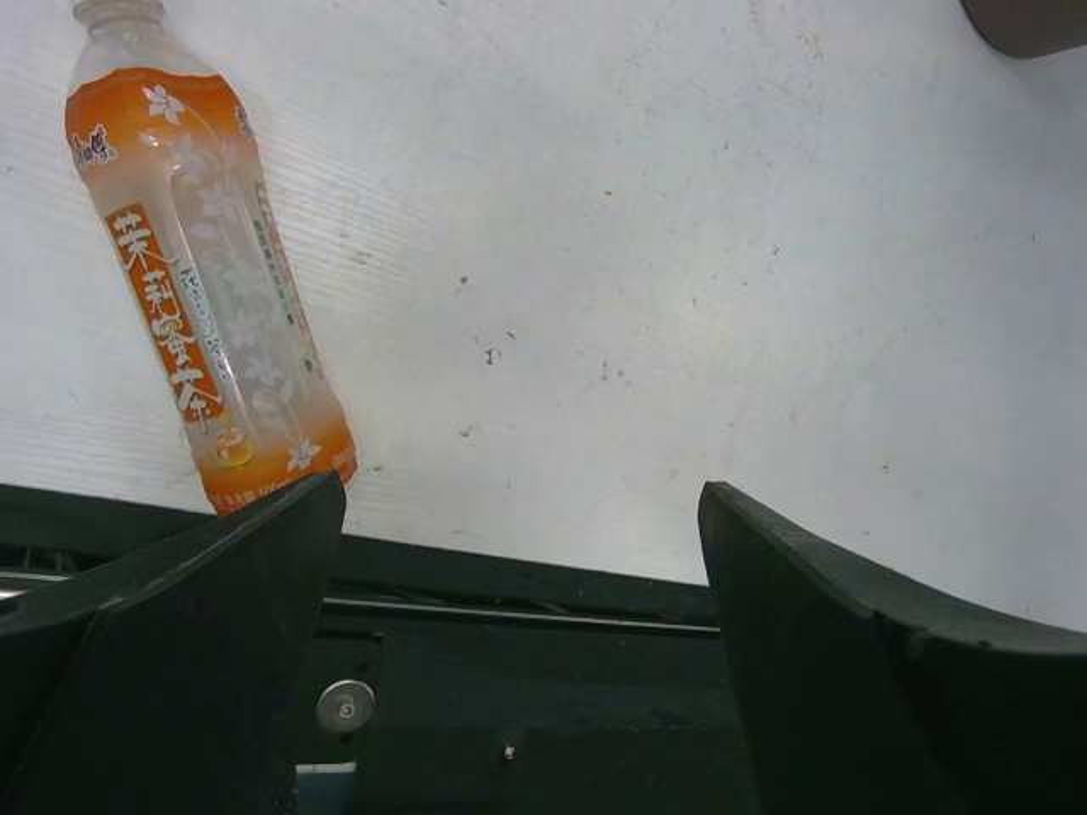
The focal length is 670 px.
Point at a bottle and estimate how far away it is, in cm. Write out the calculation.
Pixel: (160, 134)
Edge pixels: (122, 272), (274, 222)
Size in the image = √((274 − 122)² + (272 − 222)²) = 160 px
True size ≈ 5.9 cm
Distance from the camera = focal length × true size / size in the image = 670 × 5.9 / 160 = 24.7 cm
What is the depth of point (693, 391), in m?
0.411
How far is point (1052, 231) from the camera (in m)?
0.519
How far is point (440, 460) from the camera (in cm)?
35.6
